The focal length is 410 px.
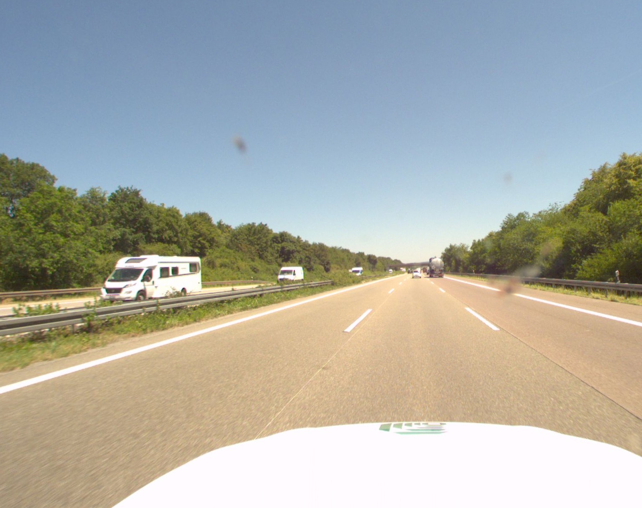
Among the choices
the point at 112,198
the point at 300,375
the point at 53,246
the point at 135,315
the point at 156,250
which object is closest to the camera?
the point at 300,375

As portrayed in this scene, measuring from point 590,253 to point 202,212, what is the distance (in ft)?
228

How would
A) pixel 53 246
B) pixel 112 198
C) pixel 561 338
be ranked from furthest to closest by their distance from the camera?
pixel 112 198
pixel 53 246
pixel 561 338

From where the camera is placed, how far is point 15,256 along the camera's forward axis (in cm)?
4134

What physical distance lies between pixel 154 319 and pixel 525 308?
12.1 m

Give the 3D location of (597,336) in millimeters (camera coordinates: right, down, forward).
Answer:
(5928, 1752, 7821)

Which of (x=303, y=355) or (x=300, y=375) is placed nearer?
(x=300, y=375)

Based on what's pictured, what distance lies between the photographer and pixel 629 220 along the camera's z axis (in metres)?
29.2

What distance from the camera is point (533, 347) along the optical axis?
282 inches

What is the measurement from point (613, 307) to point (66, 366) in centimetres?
1576

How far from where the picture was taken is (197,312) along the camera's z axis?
47.7ft

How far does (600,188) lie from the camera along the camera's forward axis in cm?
4370

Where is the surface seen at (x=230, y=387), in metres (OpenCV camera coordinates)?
(-1.11, 1.73, 5.75)

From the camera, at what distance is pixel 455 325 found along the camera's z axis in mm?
10658

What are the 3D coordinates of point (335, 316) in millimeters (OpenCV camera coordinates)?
(636, 2092, 14234)

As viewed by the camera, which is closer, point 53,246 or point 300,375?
point 300,375

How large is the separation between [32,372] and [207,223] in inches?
3051

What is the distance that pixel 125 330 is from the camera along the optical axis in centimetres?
1192

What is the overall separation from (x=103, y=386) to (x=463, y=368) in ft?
16.7

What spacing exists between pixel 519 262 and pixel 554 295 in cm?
3932

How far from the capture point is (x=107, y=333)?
11910 mm

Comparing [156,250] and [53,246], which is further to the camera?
[156,250]

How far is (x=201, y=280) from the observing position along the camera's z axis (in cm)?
3229
